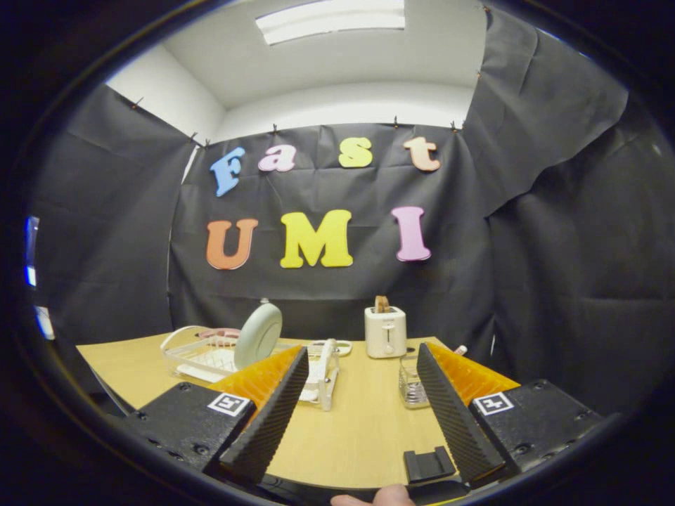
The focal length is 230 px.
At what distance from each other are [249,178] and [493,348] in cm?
167.6

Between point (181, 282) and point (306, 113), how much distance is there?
62.18 inches

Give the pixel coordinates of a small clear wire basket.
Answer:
[412, 386]

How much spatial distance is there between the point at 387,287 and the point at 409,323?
8.89 inches

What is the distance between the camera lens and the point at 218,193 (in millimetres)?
1157

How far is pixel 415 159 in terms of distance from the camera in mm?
1134

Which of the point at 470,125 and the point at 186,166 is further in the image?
the point at 186,166

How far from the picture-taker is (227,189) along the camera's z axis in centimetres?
116.1

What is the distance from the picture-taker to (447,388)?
0.078m

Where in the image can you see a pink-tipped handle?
(460, 349)

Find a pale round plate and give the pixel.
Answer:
[259,334]

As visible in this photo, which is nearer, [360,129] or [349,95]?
[360,129]

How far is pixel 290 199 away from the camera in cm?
114.1

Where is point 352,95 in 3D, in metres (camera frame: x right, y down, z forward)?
(0.066, -1.517, 1.438)

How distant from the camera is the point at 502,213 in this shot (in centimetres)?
80.8

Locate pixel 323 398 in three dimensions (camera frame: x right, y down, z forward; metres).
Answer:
(-0.034, 0.291, 0.317)

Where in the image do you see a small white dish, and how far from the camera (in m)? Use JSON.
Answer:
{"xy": [344, 348], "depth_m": 0.707}

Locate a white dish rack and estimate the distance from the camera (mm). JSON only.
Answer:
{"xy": [204, 359], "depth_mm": 471}

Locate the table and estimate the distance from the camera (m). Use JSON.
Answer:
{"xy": [359, 422], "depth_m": 0.262}

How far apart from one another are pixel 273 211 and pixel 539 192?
119.2 cm

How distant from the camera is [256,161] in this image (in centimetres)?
120.4

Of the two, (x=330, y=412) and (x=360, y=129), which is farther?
(x=360, y=129)

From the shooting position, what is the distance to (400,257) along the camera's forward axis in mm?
1030
